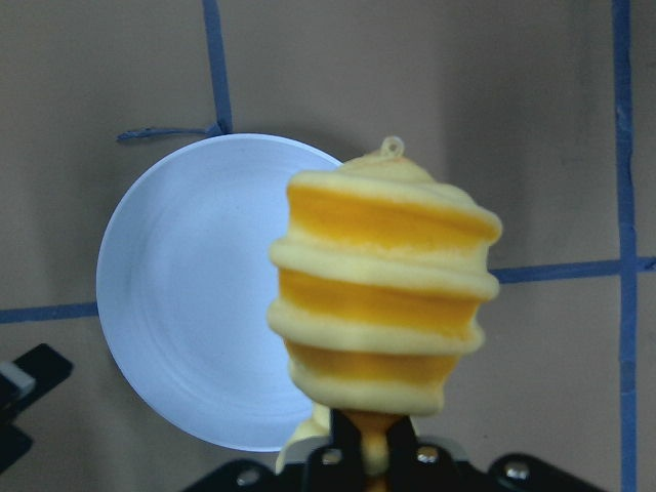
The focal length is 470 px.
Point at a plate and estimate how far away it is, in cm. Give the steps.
Location: (188, 284)
Edge pixels: (192, 434), (227, 135)
Apparent span = √((227 - 192)² + (434 - 135)²) = 301 px
True span ≈ 19.3 cm
Depth = focal length × true span / apparent span = 470 × 19.3 / 301 = 30.1 cm
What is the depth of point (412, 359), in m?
0.115
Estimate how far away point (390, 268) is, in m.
0.110
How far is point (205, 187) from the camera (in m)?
0.305
